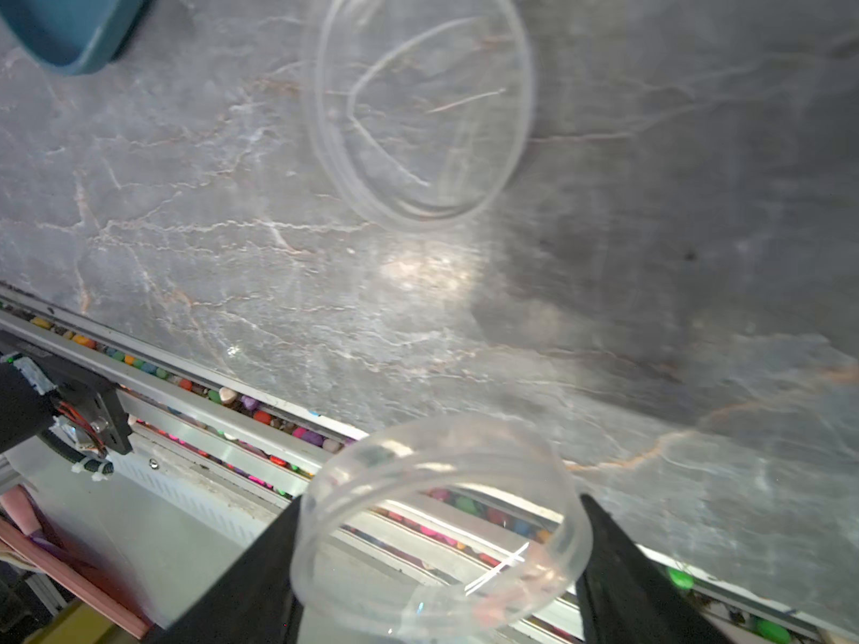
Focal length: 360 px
<question>What would it take, sideways and vertically, for the arm to point at the teal tray located at (73,34)?
A) right: 5.9 in / up: 4.6 in B) right: 5.9 in / down: 4.6 in C) left: 5.9 in / down: 4.6 in D) left: 5.9 in / up: 4.6 in</question>
<answer>D</answer>
<question>What forward distance along the tool axis separates the fingertips from the teal tray located at (73,34)?
A) 4.5 in B) 2.1 in</question>
<answer>A</answer>
